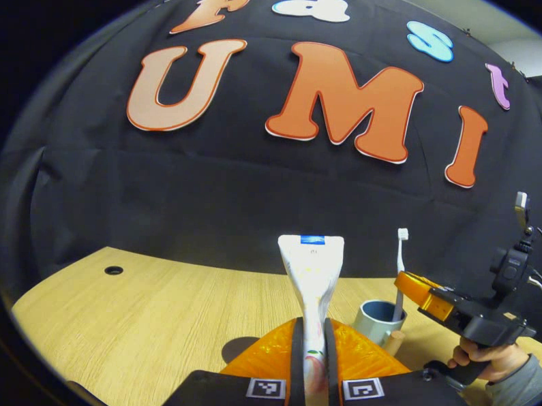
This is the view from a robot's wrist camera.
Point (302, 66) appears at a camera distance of 17.6 in.
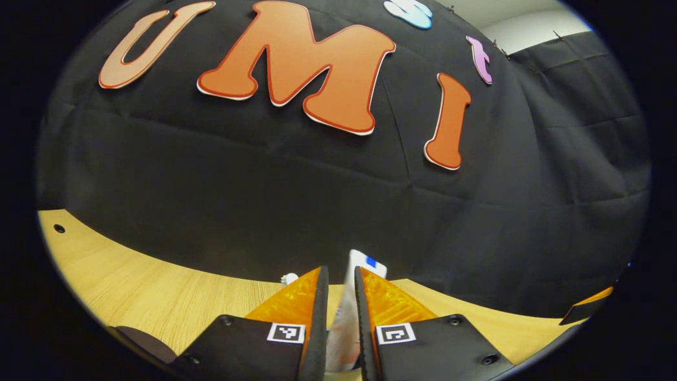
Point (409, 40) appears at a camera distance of 16.8 in.
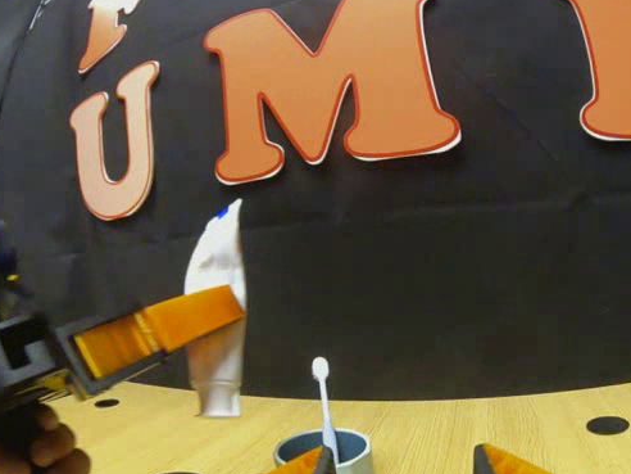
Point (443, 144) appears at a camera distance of 18.9 in.
